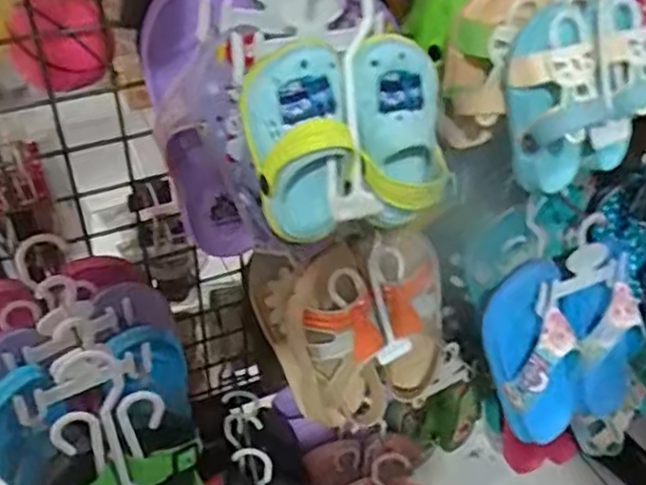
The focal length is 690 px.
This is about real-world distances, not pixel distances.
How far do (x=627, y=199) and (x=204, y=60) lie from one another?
19.27 inches

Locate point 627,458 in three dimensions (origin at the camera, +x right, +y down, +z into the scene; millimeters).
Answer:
(491, 348, 1115)

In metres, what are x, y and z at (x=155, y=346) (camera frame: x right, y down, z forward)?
(-0.142, 0.088, 0.585)

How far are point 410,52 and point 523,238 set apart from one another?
309mm

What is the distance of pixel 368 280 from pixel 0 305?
32.3 centimetres

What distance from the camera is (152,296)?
0.627 metres

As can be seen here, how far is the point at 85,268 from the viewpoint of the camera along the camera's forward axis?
631mm

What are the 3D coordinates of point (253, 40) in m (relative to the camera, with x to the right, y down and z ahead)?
(-0.044, -0.127, 0.435)

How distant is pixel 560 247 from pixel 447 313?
168 millimetres

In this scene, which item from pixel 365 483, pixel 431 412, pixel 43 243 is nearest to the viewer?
pixel 43 243

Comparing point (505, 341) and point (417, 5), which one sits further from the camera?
point (505, 341)

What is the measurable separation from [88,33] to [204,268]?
290 millimetres

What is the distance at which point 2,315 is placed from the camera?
23.69 inches

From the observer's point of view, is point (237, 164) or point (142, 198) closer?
point (237, 164)

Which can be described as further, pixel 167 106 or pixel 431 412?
pixel 431 412

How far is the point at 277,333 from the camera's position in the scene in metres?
0.689

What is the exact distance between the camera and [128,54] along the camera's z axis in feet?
1.923

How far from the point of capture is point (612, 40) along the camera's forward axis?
501 millimetres

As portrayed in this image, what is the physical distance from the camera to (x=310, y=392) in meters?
0.677

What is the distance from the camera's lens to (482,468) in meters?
1.153

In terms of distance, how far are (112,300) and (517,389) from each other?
0.381 meters

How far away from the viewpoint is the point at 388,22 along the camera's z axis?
0.488 meters

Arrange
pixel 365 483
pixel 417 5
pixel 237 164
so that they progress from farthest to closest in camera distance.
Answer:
pixel 365 483, pixel 417 5, pixel 237 164
